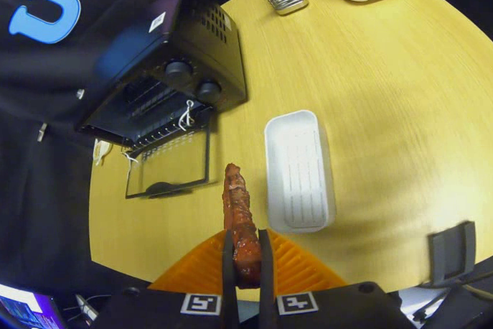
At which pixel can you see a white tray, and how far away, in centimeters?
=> (298, 172), 28.6 cm
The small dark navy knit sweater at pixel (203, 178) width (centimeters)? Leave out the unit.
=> No small dark navy knit sweater in view.
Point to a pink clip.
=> No pink clip in this image.
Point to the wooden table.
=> (410, 107)
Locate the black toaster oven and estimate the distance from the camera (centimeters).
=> (169, 67), 28.5 cm
